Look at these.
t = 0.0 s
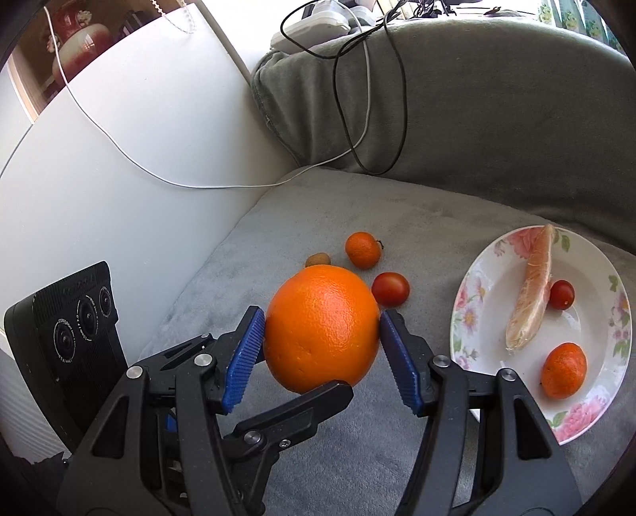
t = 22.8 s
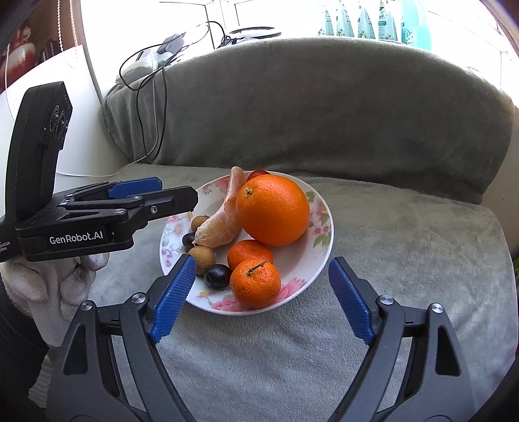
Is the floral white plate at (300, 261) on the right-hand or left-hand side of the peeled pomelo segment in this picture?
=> right
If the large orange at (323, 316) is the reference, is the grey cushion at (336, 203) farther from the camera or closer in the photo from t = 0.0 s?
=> farther
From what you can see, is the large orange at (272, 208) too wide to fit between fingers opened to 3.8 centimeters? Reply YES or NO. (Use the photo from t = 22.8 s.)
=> YES
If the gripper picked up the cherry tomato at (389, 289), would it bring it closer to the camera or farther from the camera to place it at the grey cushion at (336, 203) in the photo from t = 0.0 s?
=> farther
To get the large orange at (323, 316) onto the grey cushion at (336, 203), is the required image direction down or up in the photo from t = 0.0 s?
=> up
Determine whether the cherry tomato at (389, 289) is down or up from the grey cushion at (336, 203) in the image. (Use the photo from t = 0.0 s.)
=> down
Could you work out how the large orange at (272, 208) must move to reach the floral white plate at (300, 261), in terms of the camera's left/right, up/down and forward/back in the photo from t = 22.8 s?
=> 2.6 centimeters right, 4.7 centimeters down, 1.6 centimeters forward
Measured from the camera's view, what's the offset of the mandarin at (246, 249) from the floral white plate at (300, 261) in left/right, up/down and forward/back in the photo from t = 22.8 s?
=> 4.8 centimeters left, 1.2 centimeters up, 0.2 centimeters back
